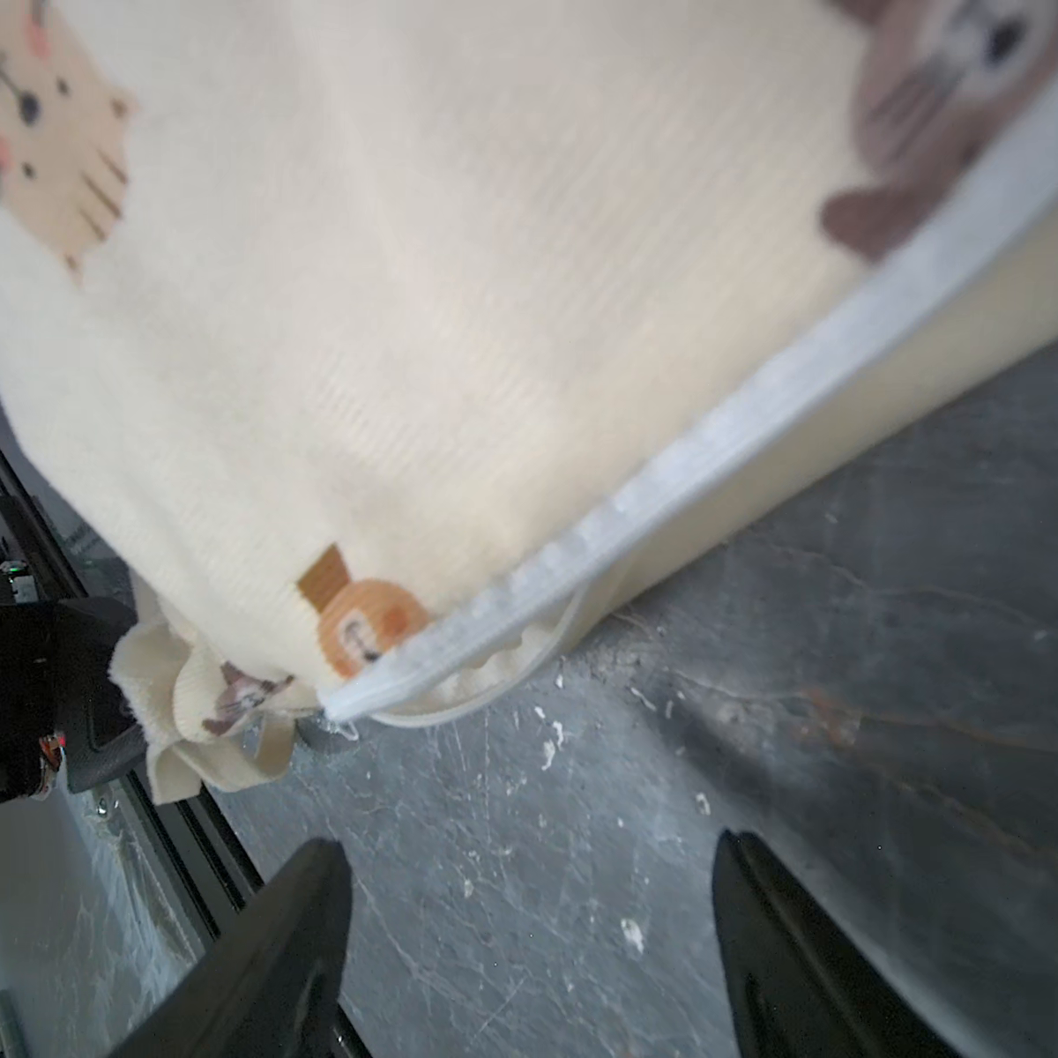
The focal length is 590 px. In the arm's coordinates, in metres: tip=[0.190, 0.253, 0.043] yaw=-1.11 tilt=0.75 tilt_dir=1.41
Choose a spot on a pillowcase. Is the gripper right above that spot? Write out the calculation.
Pillowcase: pixel (386, 321)
Spot straight below the gripper: (644, 780)
Error right in the picture: about -0.009 m
Error up in the picture: about 0.077 m
Picture right, in the arm's axes = (cos(yaw), sin(yaw)) = (cos(-1.11), sin(-1.11)) = (0.445, -0.896)
Picture up, in the arm's axes = (-sin(yaw), cos(yaw)) = (0.896, 0.445)
Move = error right * picture right + error up * picture up = -0.009 * (0.445, -0.896) + 0.077 * (0.896, 0.445) = (0.065, 0.042) m
Goal = tip + move = (0.190, 0.253) + (0.065, 0.042) = (0.255, 0.295) m
Length of the move = sqrt(0.065^2 + 0.042^2) = 0.077 m
Lined up (within 0.02 m)? 0.077 >= 0.02, so no
